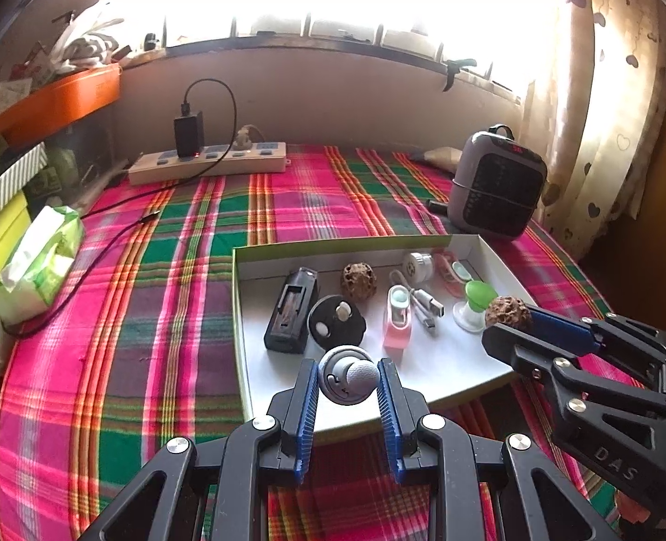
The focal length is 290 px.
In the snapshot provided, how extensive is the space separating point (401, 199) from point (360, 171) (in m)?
0.098

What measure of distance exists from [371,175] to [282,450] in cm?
42.7

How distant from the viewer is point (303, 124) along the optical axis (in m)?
0.511

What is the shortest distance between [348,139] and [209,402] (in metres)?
0.535

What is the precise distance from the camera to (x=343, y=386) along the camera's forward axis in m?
0.102

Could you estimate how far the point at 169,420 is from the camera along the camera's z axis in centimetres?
14.2

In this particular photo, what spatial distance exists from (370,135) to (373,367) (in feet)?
1.805

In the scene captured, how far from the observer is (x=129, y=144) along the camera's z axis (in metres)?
0.436

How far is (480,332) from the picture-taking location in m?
0.222

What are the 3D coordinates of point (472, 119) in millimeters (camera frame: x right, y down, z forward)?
(317, -360, 547)

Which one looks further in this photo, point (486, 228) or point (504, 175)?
point (486, 228)

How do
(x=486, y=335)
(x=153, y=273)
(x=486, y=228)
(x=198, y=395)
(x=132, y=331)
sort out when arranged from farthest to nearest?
(x=486, y=228)
(x=153, y=273)
(x=132, y=331)
(x=198, y=395)
(x=486, y=335)

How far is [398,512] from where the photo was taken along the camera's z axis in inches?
4.61

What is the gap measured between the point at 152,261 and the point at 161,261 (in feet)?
0.034

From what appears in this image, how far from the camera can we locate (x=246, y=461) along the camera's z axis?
0.193ft

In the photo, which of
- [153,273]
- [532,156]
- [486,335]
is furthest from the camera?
[532,156]

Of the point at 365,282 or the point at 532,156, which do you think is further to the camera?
the point at 532,156

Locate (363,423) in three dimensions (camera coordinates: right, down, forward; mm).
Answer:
(15, 76, 128)

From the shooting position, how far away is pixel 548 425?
15.7 centimetres

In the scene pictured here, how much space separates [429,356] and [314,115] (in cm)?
49.0

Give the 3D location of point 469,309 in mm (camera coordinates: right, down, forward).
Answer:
(115, 31, 222)

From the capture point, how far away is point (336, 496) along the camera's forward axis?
124 millimetres

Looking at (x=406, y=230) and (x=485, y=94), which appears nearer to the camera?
(x=406, y=230)
